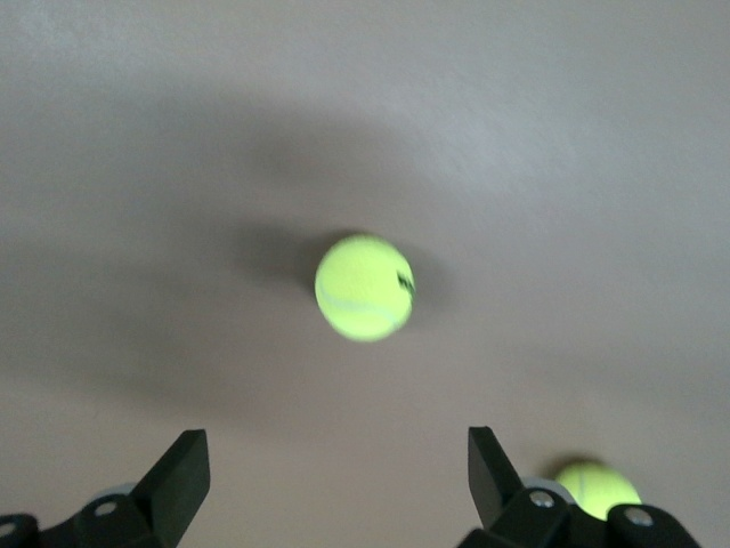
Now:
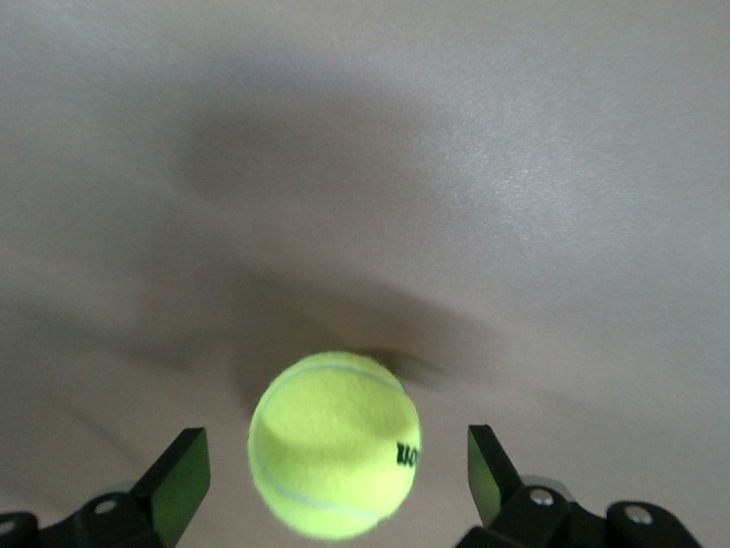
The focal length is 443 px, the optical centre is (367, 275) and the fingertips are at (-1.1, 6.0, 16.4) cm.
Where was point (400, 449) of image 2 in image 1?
[402, 275]
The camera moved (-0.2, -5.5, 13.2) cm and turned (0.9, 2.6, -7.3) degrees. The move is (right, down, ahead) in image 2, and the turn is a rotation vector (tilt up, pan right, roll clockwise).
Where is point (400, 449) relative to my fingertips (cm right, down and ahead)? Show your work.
Match in image 1: (402, 275)
Lens distortion: small
Corrected for the turn = (402, 275) rotated by (-0.9, -2.6, 7.3) degrees = (381, 285)
Shift in y = 285 - 449 = -164 px
Pixels from centre = 285 - 275 = 10 px
Depth = (focal length * move down - pixels from centre * move ahead) / shift = (443 * (-5.5) - 10 * 13.2) / (-164) = (-2436.5 - 132) / (-164) = -2568.5 / (-164) = 15.7 cm
Right of the camera = (x - centre x) * depth / focal length = (400 - 367) * 15.7 / 443 = 1.2 cm
Down from the camera = (y - centre y) * depth / focal length = (449 - 275) * 15.7 / 443 = 6.2 cm
From the fingertips = (right, down, depth) - fingertips = (1.2, 6.2, 15.7) - (-1.1, 6.0, 16.4) = (2.3, 0.2, -0.7) cm
If I closed now, would that point be between the fingertips? maybe
